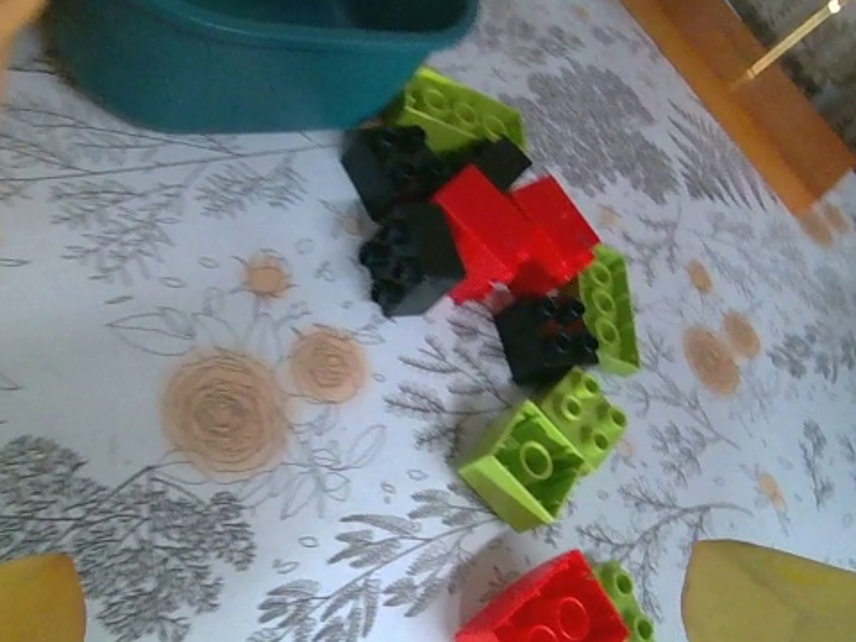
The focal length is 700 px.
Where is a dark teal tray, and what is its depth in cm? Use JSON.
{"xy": [190, 49], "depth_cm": 20.9}
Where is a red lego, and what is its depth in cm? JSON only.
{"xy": [538, 641], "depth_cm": 21.0}
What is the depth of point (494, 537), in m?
0.244
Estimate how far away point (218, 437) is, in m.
0.213
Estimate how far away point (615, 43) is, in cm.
47.4
